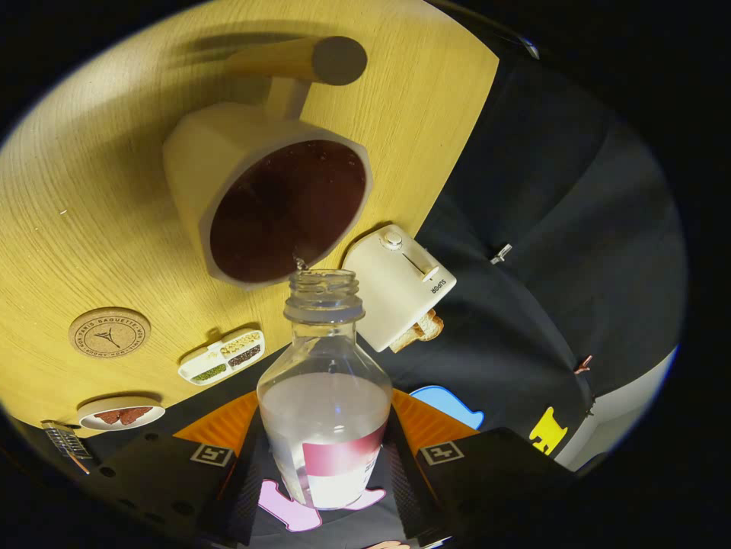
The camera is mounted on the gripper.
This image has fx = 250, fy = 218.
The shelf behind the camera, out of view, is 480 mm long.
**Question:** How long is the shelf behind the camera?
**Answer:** 480 mm

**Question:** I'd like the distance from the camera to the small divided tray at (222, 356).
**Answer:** 0.315 meters

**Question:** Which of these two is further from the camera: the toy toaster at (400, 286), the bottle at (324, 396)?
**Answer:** the toy toaster

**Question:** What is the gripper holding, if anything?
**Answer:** It is holding a clear, uncapped plastic bottle with liquid in it.

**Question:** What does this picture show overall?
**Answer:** A gripper holds an open clear bottle at the mouth of a pot with a dark red inside, on a pale wooden table with a toaster, a divided tray and other small items nearby.

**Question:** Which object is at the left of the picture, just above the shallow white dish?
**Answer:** It is a round, cork-coloured disc with dark printing on it.

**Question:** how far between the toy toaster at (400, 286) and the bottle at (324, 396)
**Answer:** 0.283 meters

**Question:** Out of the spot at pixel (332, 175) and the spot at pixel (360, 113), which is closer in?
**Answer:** the spot at pixel (332, 175)

